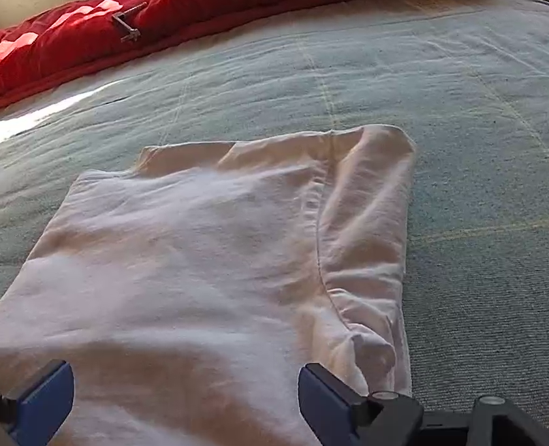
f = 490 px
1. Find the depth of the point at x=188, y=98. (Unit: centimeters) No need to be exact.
approx. 55 cm
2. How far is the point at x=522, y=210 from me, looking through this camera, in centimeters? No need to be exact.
approx. 27 cm
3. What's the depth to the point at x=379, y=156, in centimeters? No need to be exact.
approx. 27 cm
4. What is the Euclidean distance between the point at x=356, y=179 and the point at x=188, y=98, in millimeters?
approx. 340 mm
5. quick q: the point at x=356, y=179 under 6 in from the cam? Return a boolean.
false
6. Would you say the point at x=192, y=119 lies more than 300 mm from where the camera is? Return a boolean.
true
